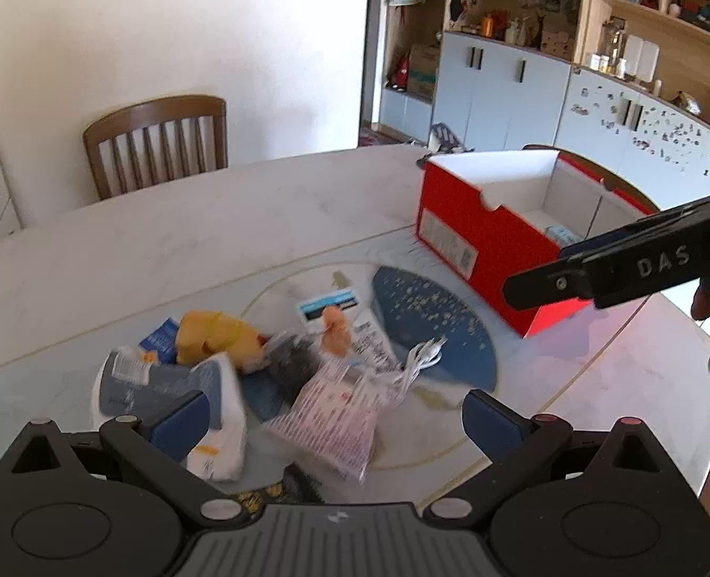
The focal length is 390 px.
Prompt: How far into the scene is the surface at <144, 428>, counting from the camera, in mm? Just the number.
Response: 89

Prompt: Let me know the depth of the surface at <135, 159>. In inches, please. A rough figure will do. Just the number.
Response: 41

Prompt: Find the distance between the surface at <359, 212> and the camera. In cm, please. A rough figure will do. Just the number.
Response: 54

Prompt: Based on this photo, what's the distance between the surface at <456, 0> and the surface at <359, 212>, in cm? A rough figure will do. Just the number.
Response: 257

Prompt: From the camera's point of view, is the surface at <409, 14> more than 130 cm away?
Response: Yes.

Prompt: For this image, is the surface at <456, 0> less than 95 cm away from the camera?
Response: No.

